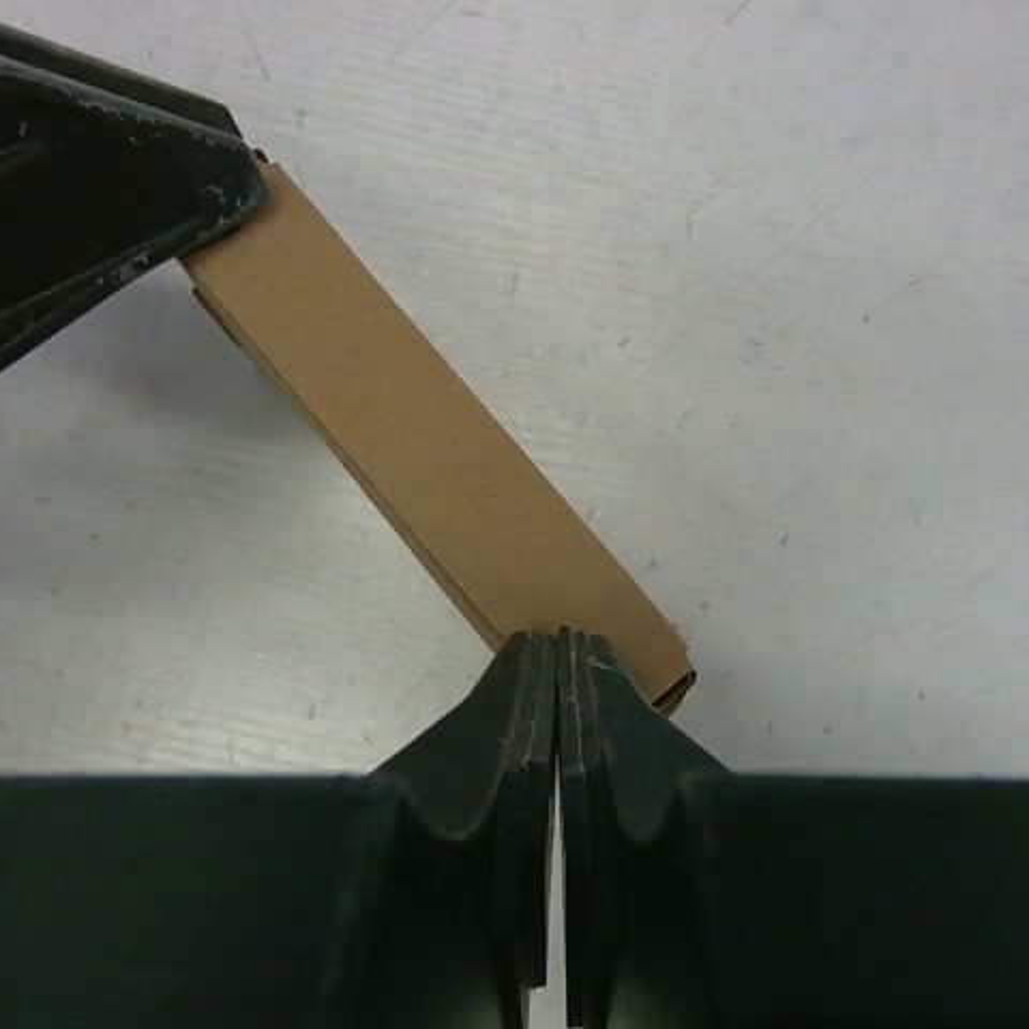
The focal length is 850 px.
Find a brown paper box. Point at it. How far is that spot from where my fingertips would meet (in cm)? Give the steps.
Where the fingertips would meet: at (545, 618), depth: about 14.9 cm
Brown paper box: at (502, 541), depth: about 15.0 cm
Forward = object depth - fingertip depth = 15.0 - 14.9 = 0.1 cm
Right of the fingertips: about -0.8 cm
Down from the fingertips: about -1.3 cm
Distance = sqrt(forward^2 + right^2 + down^2) = sqrt(0.1^2 + (-0.8)^2 + (-1.3)^2) = 1.5 cm
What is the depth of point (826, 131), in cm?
24.8
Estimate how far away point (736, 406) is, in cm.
24.0
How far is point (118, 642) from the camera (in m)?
0.23
